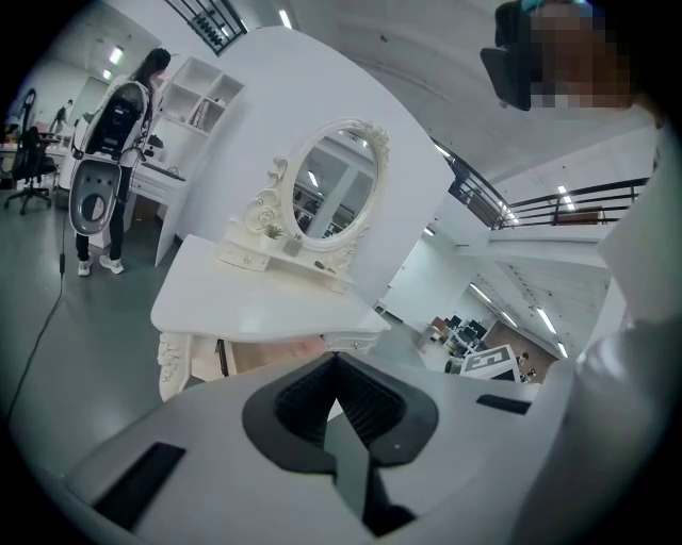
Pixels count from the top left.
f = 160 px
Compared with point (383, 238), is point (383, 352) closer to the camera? no
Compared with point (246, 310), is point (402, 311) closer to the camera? no
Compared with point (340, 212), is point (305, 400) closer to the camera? yes
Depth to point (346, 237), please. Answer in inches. 35.5 in
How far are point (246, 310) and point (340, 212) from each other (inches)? 27.3 in
